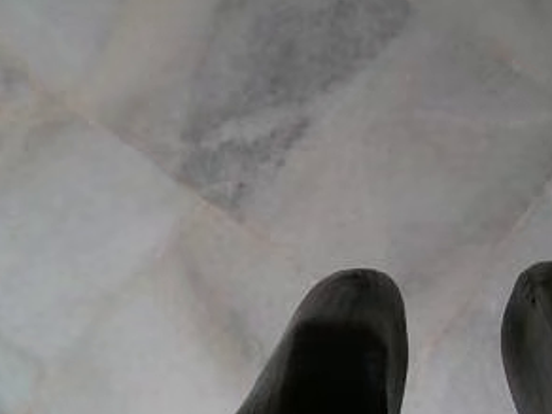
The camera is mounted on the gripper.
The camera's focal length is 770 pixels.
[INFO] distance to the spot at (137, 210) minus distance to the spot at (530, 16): 12.4 cm
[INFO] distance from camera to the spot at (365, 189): 68.4 cm
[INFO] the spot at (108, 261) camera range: 77.3 cm
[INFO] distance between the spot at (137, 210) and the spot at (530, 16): 40.4 cm
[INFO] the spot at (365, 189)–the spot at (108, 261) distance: 26.4 cm
